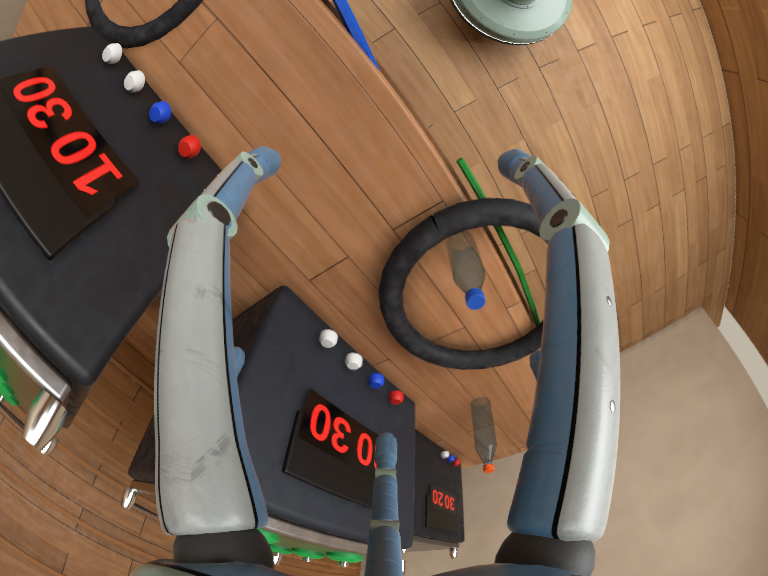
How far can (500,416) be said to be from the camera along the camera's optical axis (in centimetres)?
109.0

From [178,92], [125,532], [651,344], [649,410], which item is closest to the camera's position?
[178,92]

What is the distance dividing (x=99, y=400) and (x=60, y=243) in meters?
1.587

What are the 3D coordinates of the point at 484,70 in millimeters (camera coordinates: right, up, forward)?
(415, 897, 1066)

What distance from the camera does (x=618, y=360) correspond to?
0.149ft

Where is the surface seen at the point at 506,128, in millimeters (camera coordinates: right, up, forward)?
(535, 697, 1212)

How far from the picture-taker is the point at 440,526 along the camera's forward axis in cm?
94.8

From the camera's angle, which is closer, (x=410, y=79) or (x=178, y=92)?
(x=178, y=92)

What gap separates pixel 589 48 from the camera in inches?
35.99

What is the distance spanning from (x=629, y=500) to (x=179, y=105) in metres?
2.728

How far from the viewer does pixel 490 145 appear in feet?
4.163

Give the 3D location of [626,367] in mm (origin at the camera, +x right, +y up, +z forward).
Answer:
(1865, -612, 1921)

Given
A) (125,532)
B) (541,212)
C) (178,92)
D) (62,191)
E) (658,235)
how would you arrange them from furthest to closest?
1. (658,235)
2. (125,532)
3. (178,92)
4. (62,191)
5. (541,212)

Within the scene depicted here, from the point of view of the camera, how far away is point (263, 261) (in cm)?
72.2

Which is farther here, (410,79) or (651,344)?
(651,344)

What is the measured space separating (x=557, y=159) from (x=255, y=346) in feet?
4.754

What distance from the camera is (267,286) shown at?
2.520 feet

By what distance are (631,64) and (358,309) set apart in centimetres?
162.8

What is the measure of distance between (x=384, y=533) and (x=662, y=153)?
1.964 meters

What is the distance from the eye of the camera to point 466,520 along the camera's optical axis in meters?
1.885

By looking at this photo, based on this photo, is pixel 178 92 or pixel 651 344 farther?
pixel 651 344

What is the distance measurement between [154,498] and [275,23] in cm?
104.5

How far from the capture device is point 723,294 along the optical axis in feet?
5.289
